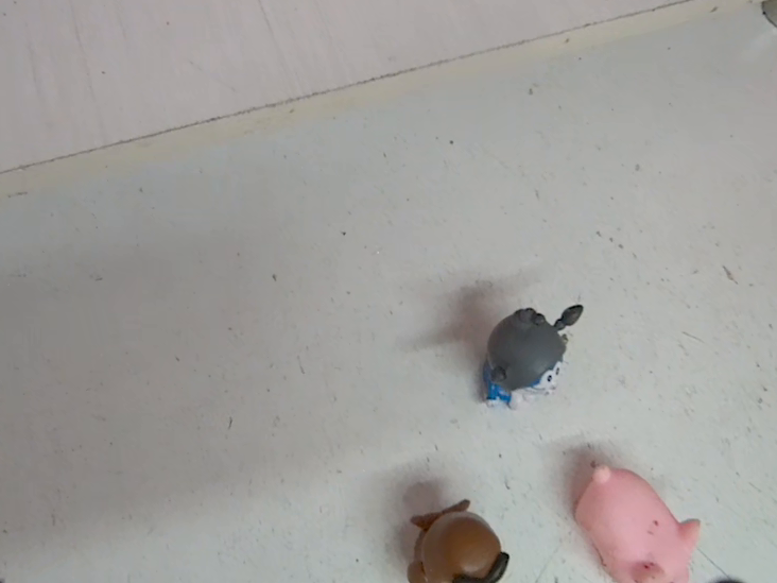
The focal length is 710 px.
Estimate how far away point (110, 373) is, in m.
0.276
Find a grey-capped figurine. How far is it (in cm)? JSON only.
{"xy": [527, 343], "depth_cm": 26.3}
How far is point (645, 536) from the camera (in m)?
0.258
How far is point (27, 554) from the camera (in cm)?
24.8
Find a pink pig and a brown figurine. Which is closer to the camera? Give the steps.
Pink pig: pixel (646, 546), depth ~ 25.7 cm
Brown figurine: pixel (463, 560), depth ~ 23.0 cm
Compare the depths: 23.0 < 25.7
Closer: brown figurine
